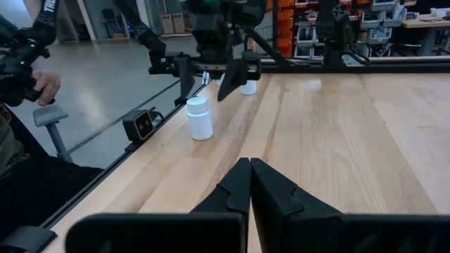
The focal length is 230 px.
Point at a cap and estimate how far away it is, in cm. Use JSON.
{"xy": [197, 102], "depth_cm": 39.2}
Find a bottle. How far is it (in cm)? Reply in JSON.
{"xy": [199, 117], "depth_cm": 39.3}
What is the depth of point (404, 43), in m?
2.04
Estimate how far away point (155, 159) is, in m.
0.38
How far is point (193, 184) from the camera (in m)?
0.32
